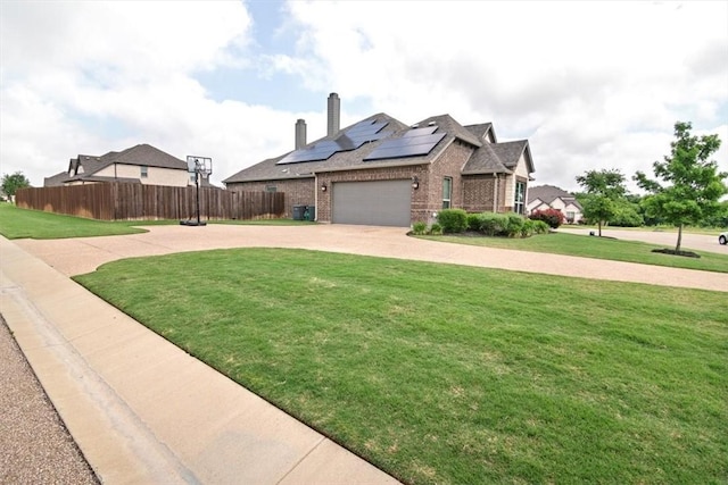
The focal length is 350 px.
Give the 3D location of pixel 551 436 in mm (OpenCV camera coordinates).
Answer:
(1116, 1160, 2062)

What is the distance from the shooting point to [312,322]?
384 centimetres

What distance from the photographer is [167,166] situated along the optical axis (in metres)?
39.1

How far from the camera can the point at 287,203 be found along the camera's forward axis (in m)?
24.3

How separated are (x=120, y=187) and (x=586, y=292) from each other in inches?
855

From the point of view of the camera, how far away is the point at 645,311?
4.25 meters

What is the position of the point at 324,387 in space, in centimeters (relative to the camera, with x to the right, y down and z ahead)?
(-30, 111, 263)

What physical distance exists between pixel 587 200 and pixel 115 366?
2112 centimetres

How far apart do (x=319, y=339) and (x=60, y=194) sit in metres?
31.3

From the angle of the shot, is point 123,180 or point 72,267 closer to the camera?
point 72,267

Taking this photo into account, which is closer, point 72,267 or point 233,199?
point 72,267

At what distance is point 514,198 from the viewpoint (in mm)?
18859

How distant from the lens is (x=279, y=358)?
3086 millimetres

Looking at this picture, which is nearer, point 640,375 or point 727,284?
point 640,375

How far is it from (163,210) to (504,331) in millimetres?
21194

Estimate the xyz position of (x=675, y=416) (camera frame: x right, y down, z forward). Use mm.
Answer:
(2037, 1140, 2264)

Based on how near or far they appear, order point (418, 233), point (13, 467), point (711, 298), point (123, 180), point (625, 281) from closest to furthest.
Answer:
point (13, 467), point (711, 298), point (625, 281), point (418, 233), point (123, 180)

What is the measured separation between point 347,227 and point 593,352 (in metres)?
13.9

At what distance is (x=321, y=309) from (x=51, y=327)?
337cm

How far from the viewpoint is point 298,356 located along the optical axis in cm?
310

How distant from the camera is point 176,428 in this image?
2375 mm

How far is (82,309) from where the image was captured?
4734mm

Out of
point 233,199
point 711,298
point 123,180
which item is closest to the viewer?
point 711,298
